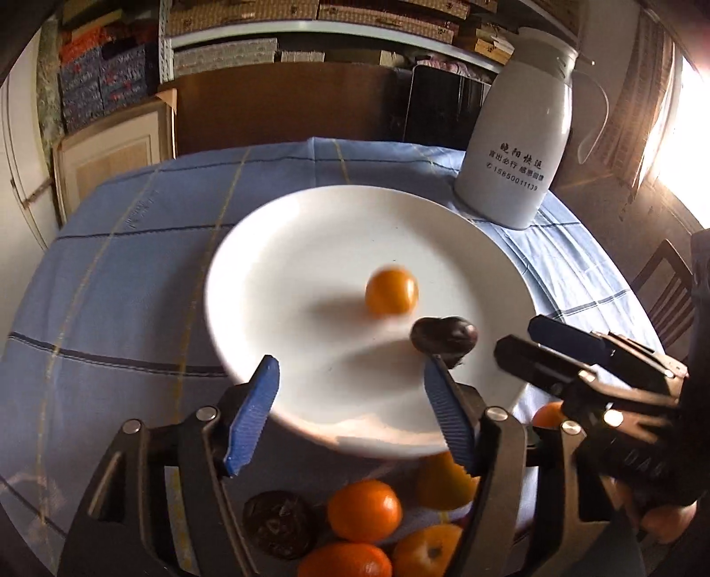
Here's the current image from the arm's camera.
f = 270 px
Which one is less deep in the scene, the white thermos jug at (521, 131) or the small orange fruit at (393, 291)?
the small orange fruit
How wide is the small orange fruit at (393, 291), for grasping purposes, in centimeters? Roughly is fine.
4 cm
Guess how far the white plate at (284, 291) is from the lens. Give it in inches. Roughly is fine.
8 in
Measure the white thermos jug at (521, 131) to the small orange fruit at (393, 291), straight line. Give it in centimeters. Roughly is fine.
28 cm
